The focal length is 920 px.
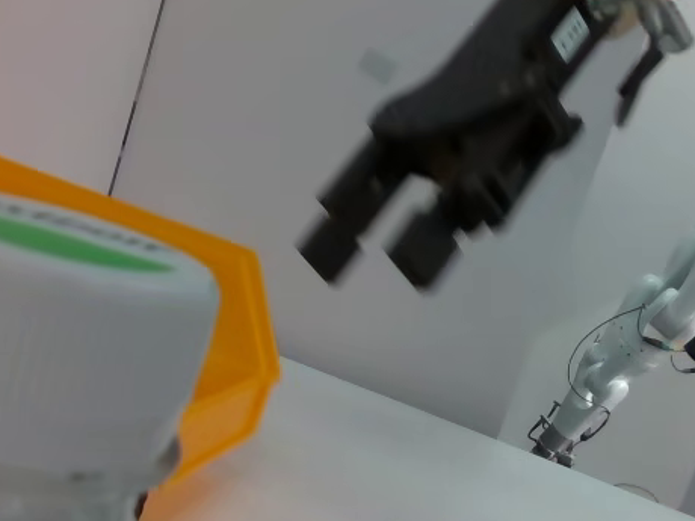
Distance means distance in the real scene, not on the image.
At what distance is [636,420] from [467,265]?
1.563 meters

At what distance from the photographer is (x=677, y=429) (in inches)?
84.50

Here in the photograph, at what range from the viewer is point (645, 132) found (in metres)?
2.314

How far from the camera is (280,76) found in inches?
31.58

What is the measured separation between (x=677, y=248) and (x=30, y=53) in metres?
1.752

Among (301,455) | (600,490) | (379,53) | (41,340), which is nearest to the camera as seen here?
(41,340)

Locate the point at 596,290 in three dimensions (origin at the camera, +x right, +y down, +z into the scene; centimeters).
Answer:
(64.5, 7.9, 237.9)

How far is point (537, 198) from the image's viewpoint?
2.538 ft

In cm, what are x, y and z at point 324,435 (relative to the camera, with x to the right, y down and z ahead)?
(-1.6, 11.9, 62.0)

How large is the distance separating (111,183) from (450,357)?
34.1 cm

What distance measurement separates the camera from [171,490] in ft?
1.535

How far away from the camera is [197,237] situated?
0.506m

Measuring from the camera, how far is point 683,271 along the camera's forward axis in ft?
6.633

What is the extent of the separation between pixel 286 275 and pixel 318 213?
2.46 inches

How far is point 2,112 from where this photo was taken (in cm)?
64.9

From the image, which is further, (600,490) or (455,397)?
(455,397)

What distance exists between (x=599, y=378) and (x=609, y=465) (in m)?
0.479

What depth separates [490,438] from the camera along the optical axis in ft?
2.423

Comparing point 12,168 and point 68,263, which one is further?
point 12,168

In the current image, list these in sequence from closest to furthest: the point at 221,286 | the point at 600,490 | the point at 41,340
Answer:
the point at 41,340 → the point at 221,286 → the point at 600,490

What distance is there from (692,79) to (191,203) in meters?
1.800

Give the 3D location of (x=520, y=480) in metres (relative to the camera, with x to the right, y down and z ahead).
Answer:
(0.125, 0.160, 0.660)
